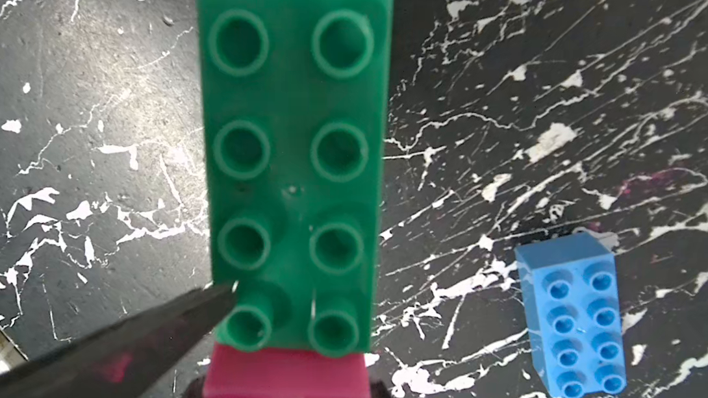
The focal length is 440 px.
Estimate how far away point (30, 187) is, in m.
0.215
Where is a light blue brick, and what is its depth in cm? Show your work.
Position in the image: (566, 269)
Opposite edges: (561, 237), (586, 393)
Apparent size = √((586 − 561)² + (393 − 237)²) = 158 px
Physical size ≈ 6.8 cm
Depth = focal length × physical size / apparent size = 440 × 6.8 / 158 = 18.9 cm
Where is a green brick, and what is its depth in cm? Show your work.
Position in the image: (293, 85)
Opposite edges: (206, 174), (381, 171)
Apparent size = √((381 − 206)² + (174 − 171)²) = 175 px
Physical size ≈ 3.0 cm
Depth = focal length × physical size / apparent size = 440 × 3.0 / 175 = 7.5 cm
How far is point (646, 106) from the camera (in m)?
0.177
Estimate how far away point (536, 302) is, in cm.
18.6
